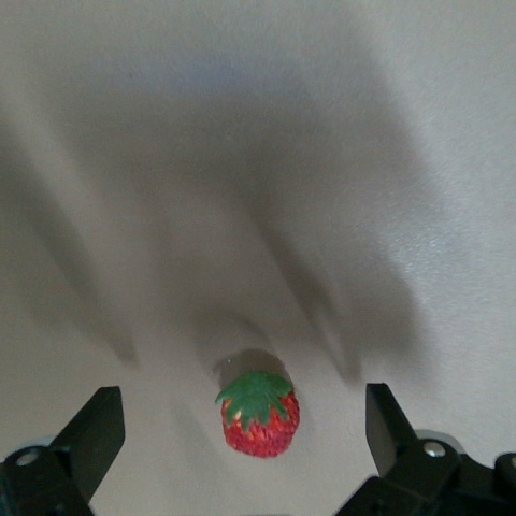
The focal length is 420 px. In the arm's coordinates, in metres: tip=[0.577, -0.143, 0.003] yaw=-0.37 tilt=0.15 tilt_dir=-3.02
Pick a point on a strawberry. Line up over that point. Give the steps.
Strawberry: at (260, 411)
Where the gripper would land: (246, 411)
Offset right in the image ≈ 0.009 m
Offset up in the image ≈ 0.011 m
Image right, in the arm's axes = (cos(yaw), sin(yaw)) = (cos(-0.37), sin(-0.37)) = (0.932, -0.362)
Image up, in the arm's axes = (-sin(yaw), cos(yaw)) = (0.362, 0.932)
Move = offset right × image right + offset up × image up = 0.009 × (0.932, -0.362) + 0.011 × (0.362, 0.932) = (0.012, 0.007) m
Goal = tip + move = (0.577, -0.143) + (0.012, 0.007) = (0.589, -0.136) m
Length of the move = √(0.012² + 0.007²) = 0.014 m
Already lined up (within 0.02 m)? 0.014 < 0.02, so yes
